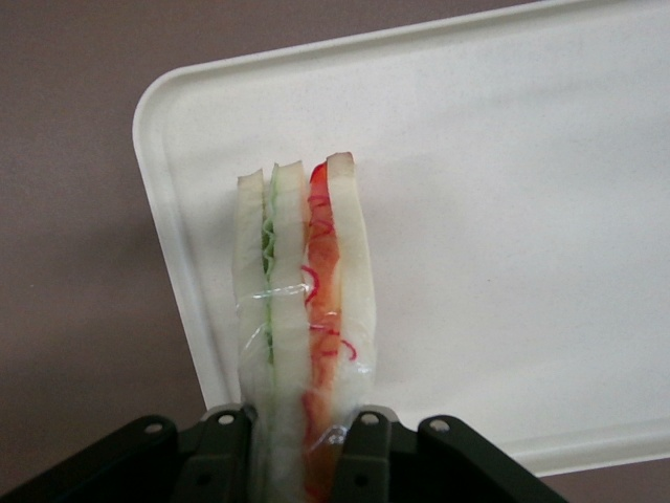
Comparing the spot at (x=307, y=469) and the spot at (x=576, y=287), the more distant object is the spot at (x=576, y=287).
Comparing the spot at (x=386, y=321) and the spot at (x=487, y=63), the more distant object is the spot at (x=386, y=321).
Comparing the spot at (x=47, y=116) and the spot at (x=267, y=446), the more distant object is the spot at (x=47, y=116).
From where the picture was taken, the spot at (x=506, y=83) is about 211 millimeters away.
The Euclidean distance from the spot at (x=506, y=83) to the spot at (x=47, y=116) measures 244 millimeters.
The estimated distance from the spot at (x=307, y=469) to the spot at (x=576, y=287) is 202 millimeters.
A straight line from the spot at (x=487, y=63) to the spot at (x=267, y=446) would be 206 millimeters long.
